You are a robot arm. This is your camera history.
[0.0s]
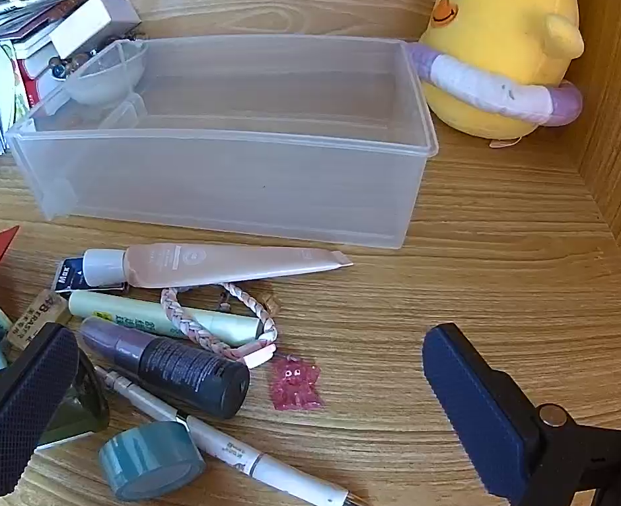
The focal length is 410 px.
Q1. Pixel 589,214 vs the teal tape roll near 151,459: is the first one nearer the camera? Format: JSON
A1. {"answer": false}

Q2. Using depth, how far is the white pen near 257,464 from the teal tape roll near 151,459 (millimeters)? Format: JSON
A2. {"answer_mm": 44}

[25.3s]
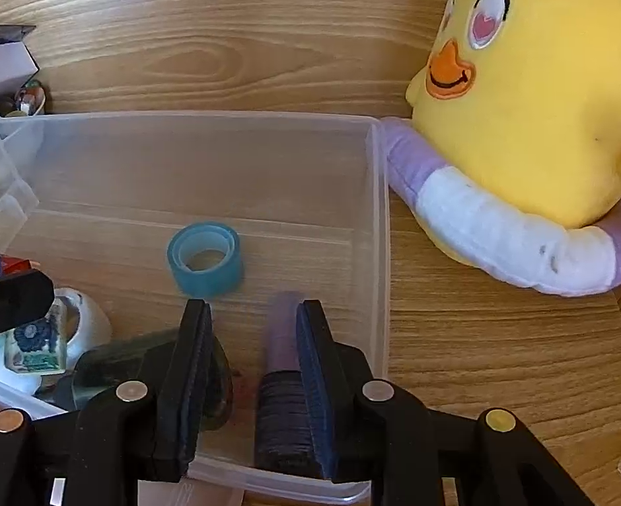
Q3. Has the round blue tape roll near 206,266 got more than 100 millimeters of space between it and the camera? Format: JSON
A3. {"answer": true}

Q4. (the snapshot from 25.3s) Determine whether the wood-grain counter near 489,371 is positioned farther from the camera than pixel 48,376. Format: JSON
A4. {"answer": true}

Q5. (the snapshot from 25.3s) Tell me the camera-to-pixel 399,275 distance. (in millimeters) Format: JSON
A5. {"answer_mm": 219}

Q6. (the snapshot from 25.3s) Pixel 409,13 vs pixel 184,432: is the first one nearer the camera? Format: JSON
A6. {"answer": false}

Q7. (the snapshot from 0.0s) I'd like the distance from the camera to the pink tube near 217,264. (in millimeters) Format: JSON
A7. {"answer_mm": 210}

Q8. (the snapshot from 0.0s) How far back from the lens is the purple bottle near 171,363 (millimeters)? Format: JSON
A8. {"answer_mm": 161}

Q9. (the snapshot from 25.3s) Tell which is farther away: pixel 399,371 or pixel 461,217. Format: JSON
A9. {"answer": "pixel 399,371"}

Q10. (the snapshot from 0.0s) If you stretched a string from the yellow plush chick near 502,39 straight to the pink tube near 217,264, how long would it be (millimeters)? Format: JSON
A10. {"answer_mm": 235}

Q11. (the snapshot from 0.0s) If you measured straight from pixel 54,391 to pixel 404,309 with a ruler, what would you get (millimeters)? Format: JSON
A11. {"answer_mm": 172}

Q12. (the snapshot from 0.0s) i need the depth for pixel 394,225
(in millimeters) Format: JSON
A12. {"answer_mm": 225}

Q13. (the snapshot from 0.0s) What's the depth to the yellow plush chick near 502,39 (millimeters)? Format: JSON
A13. {"answer_mm": 228}

